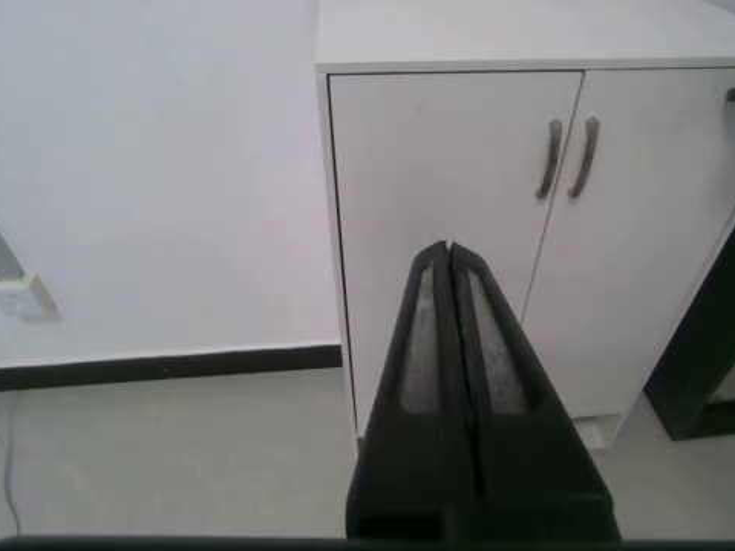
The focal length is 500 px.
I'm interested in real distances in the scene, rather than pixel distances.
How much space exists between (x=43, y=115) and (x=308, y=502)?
773mm

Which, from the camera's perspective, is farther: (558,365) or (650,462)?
(650,462)

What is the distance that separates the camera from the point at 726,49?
1.569 ft

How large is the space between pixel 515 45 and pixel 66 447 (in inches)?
43.23

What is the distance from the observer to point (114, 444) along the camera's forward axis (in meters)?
1.048

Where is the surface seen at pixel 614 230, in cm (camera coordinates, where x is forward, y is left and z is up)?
(60.4, -30.9, 5.6)

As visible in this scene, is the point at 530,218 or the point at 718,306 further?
the point at 718,306

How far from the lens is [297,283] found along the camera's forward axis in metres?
1.002

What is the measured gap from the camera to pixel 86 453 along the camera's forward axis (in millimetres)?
1035

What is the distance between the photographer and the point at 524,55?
45.4cm

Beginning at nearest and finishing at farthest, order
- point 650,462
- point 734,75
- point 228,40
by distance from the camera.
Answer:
point 734,75 < point 228,40 < point 650,462

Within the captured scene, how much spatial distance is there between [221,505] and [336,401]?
29.3 centimetres

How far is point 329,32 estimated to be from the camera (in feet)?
1.671

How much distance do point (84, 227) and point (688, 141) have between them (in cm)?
90.6

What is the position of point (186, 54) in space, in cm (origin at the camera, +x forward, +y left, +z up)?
(71.5, 24.9, 30.5)

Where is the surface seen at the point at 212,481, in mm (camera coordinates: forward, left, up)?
(986, 299, -399)

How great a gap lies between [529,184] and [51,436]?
106.2 centimetres

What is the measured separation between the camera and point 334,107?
18.54 inches

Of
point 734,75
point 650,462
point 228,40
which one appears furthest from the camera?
point 650,462

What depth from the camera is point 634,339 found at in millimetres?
755

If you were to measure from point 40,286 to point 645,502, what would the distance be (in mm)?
1207

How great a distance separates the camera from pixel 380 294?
2.089ft

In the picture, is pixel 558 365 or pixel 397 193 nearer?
pixel 397 193
